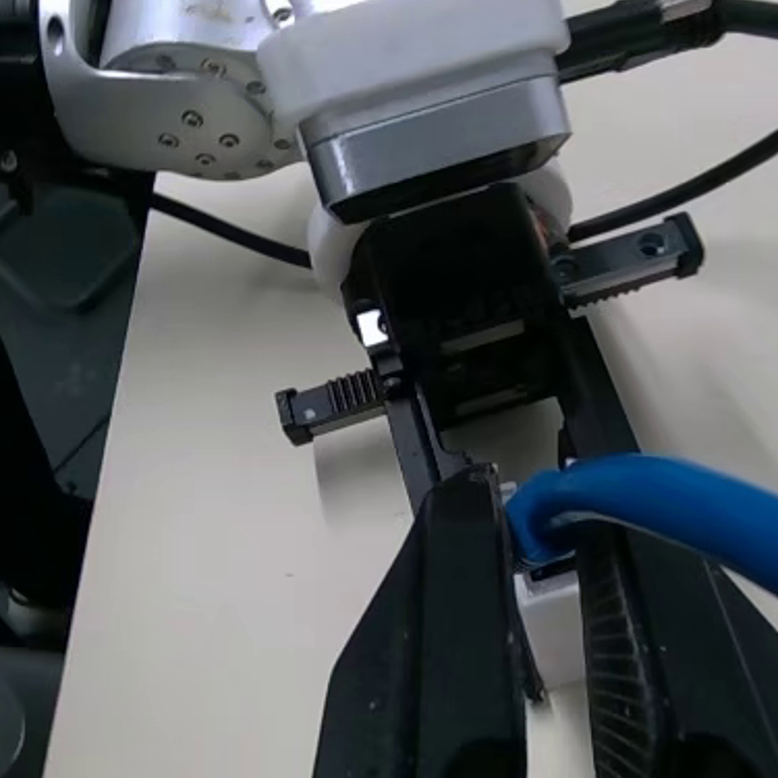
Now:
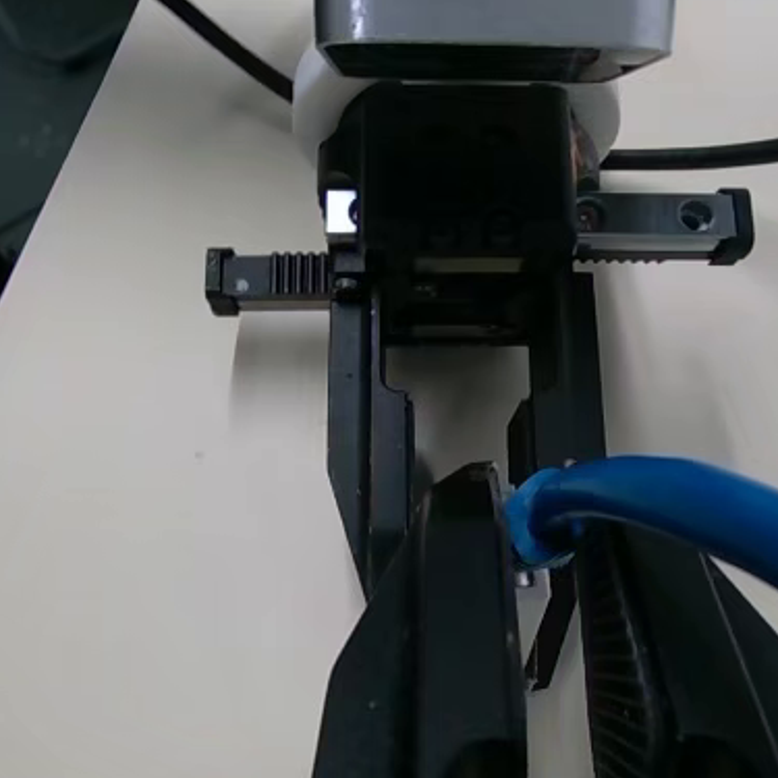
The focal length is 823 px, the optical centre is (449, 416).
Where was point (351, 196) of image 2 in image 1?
[376, 313]
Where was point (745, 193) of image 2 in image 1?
[685, 215]
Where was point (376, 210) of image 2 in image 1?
[399, 317]
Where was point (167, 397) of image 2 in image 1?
[264, 528]
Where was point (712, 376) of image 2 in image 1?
[718, 378]
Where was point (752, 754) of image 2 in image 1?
on the gripper
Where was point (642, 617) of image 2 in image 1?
on the gripper
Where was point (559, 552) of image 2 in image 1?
on the gripper
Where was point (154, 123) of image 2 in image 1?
[193, 315]
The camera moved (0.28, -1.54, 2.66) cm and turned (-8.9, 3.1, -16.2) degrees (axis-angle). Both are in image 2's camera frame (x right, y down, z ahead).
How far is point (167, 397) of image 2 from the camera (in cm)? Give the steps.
Match in image 1: (264, 528)
Lens distortion: small
Corrected for the turn = (264, 528) rotated by (8.9, -3.1, 16.2) degrees = (212, 339)
Shift in y = 339 - 397 = -58 px
Pixels from centre = 339 - 416 = -77 px
Depth = (focal length × move down - pixels from centre × move ahead) / shift = (823 × (-1.54) - (-77) × 2.66) / (-58) = (-1267.42 - (-204.82)) / (-58) = -1062.6 / (-58) = 18.3 cm
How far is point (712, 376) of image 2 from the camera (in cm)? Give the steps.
Match in image 1: (718, 378)
Lens distortion: small
Corrected for the turn = (718, 378) rotated by (8.9, -3.1, 16.2) degrees = (691, 322)
Shift in y = 322 - 376 = -54 px
Pixels from centre = 322 - 416 = -94 px
Depth = (focal length × move down - pixels from centre × move ahead) / shift = (823 × (-1.54) - (-94) × 2.66) / (-54) = (-1267.42 - (-250.04)) / (-54) = -1017.38 / (-54) = 18.8 cm
